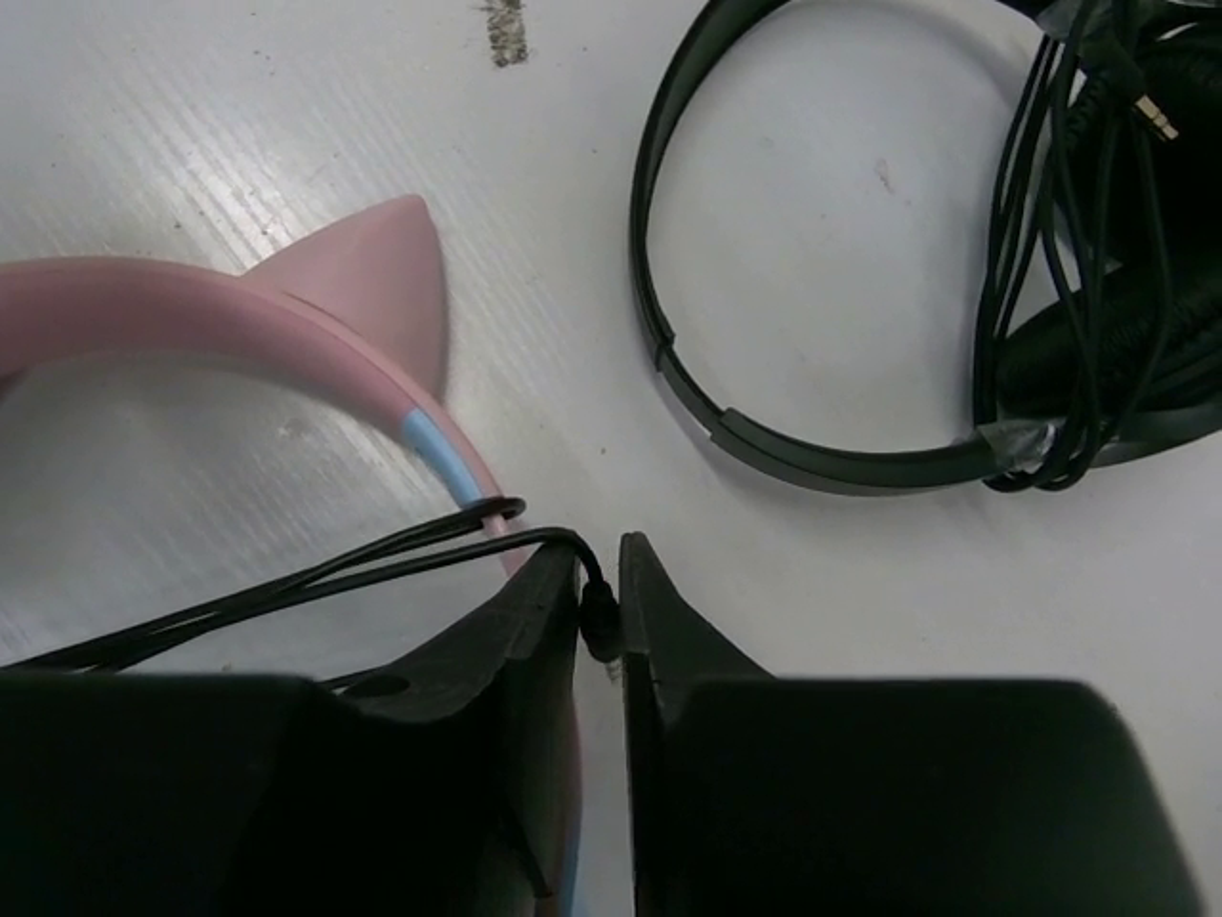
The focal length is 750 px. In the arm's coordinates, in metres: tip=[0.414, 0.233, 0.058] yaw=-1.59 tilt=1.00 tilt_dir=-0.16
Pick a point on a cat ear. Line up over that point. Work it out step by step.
Cat ear: at (367, 268)
Spot straight below the gripper: (573, 548)
Gap right in the picture ≈ -0.049 m
Gap up in the picture ≈ 0.062 m
Picture right, in the arm's axes = (cos(yaw), sin(yaw)) = (cos(-1.59), sin(-1.59)) = (-0.019, -1.000)
Picture up, in the arm's axes = (-sin(yaw), cos(yaw)) = (1.000, -0.019)
Move = gap right × picture right + gap up × picture up = -0.049 × (-0.019, -1.000) + 0.062 × (1.000, -0.019) = (0.063, 0.048) m
Target = tip + move = (0.414, 0.233) + (0.063, 0.048) = (0.477, 0.281) m
Length of the move = √(0.063² + 0.048²) = 0.079 m
Lined up to begin with (within 0.02 m)? 0.079 ≥ 0.02, so no
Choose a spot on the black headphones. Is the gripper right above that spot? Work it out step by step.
Black headphones: at (1110, 381)
Spot straight below the gripper: (573, 548)
Gap right in the picture ≈ 0.111 m
Gap up in the picture ≈ 0.036 m
Picture right, in the arm's axes = (cos(yaw), sin(yaw)) = (cos(-1.59), sin(-1.59)) = (-0.019, -1.000)
Picture up, in the arm's axes = (-sin(yaw), cos(yaw)) = (1.000, -0.019)
Move = gap right × picture right + gap up × picture up = 0.111 × (-0.019, -1.000) + 0.036 × (1.000, -0.019) = (0.034, -0.112) m
Target = tip + move = (0.414, 0.233) + (0.034, -0.112) = (0.448, 0.121) m
Length of the move = √(0.034² + (-0.112)²) = 0.117 m
Lined up (within 0.02 m)? 0.117 ≥ 0.02, so no
